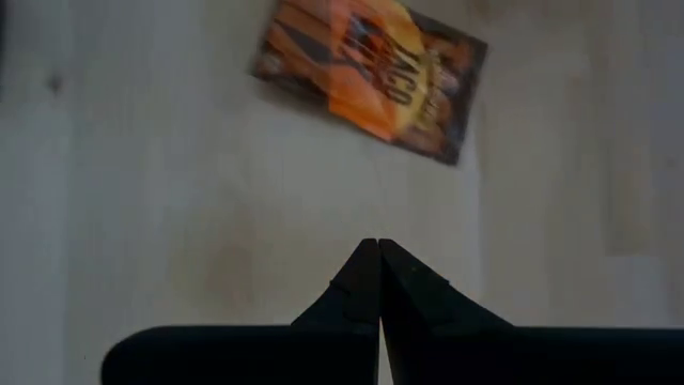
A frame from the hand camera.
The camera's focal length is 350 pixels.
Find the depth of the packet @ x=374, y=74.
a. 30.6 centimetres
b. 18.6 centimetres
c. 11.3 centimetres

b. 18.6 centimetres

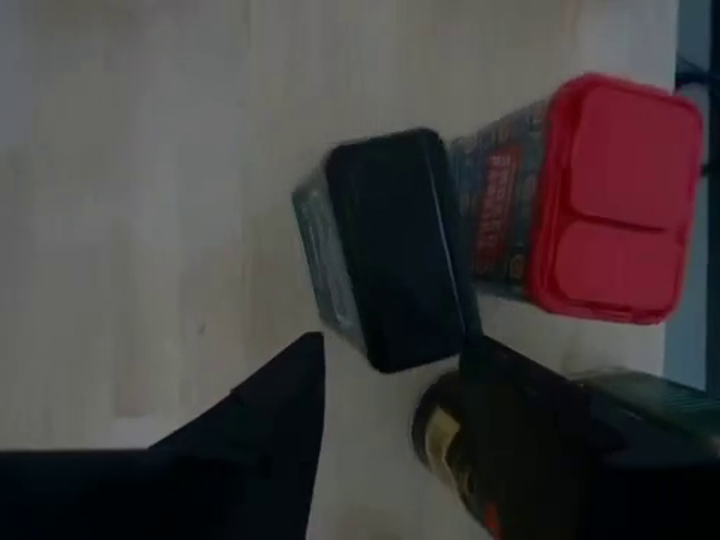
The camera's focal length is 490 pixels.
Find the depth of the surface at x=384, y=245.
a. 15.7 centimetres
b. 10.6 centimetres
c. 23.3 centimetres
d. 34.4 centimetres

b. 10.6 centimetres

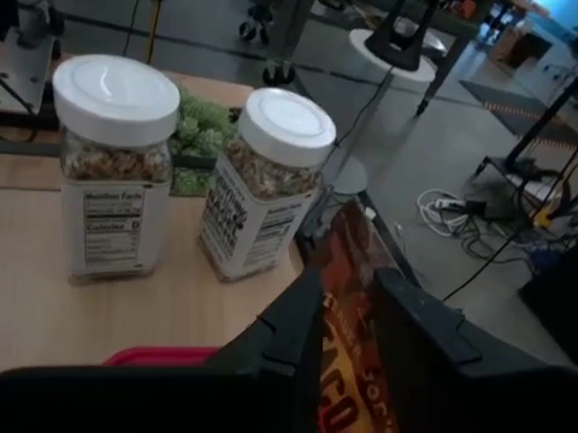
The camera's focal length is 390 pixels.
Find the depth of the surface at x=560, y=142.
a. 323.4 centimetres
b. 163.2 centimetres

a. 323.4 centimetres

